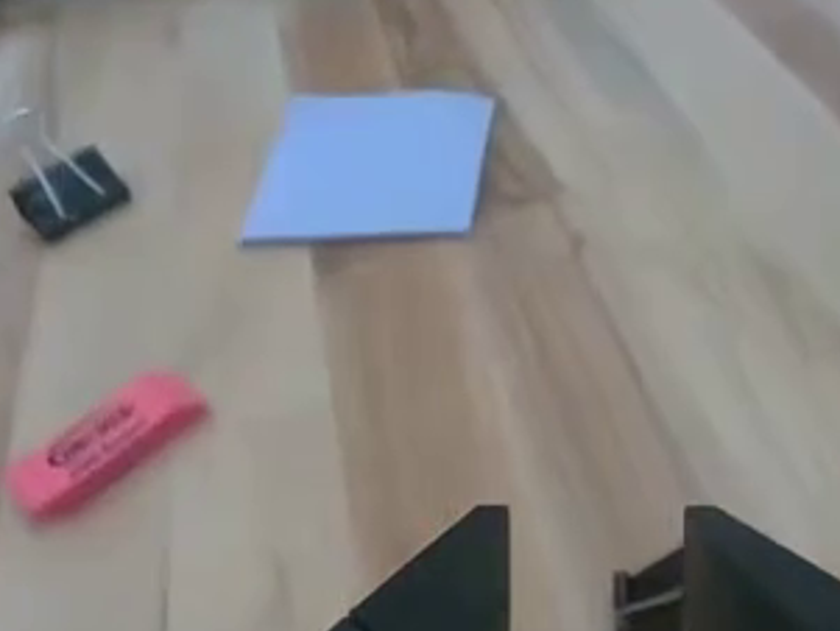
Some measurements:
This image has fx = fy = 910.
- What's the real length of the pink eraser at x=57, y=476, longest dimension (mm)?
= 49
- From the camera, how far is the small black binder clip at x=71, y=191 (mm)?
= 305
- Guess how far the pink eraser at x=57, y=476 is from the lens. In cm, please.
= 22.2
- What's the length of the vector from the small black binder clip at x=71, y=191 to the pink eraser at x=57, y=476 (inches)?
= 5.0
